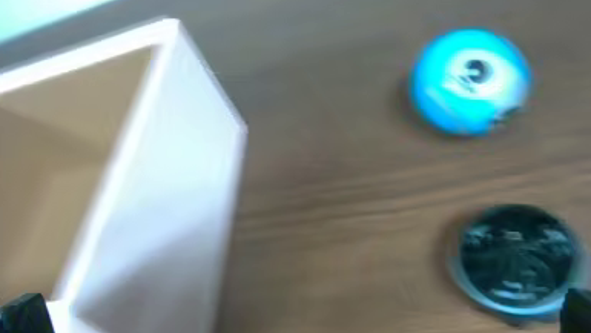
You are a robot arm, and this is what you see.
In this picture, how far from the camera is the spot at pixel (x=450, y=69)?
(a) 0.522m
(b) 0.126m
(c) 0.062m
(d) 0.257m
d

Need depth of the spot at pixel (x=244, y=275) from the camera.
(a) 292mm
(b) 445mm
a

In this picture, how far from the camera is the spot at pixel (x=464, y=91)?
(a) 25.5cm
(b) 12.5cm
a

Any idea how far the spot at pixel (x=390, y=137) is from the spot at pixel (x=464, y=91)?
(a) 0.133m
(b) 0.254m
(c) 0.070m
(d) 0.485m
c

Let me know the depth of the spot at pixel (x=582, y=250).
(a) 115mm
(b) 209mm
b

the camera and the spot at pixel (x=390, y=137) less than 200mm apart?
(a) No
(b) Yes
a

